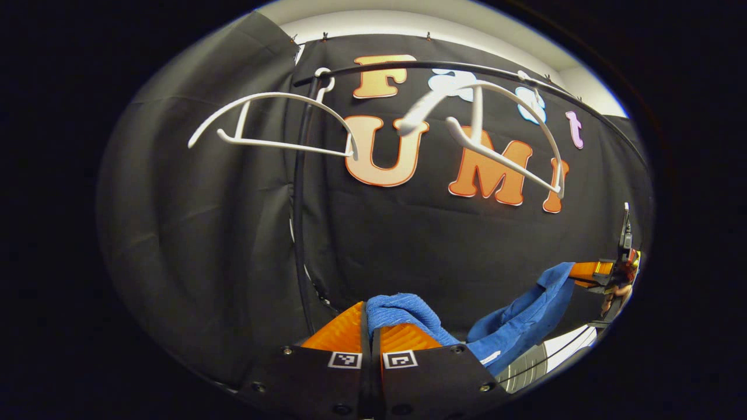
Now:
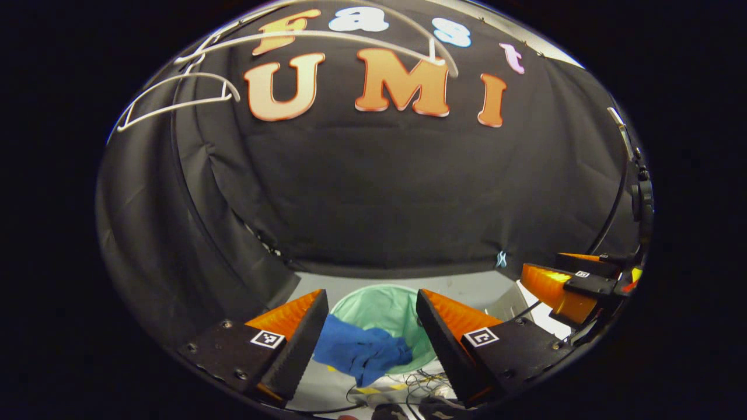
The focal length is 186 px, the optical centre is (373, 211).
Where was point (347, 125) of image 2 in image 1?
[436, 206]
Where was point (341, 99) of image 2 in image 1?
[435, 177]
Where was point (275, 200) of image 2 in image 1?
[343, 256]
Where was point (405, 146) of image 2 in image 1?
[481, 230]
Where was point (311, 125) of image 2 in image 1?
[404, 199]
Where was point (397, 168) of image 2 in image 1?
[469, 248]
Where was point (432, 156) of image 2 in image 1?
[500, 241]
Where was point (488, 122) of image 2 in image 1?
[550, 210]
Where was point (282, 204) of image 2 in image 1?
[350, 261]
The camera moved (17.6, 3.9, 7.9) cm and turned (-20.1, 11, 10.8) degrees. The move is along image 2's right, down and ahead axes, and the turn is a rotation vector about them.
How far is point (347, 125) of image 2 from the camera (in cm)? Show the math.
Match in image 1: (436, 206)
Lens distortion: too large to triangulate
Estimated depth ≈ 59.6 cm
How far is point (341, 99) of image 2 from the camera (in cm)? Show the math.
Match in image 1: (435, 177)
Lens distortion: too large to triangulate
Estimated depth ≈ 53.1 cm
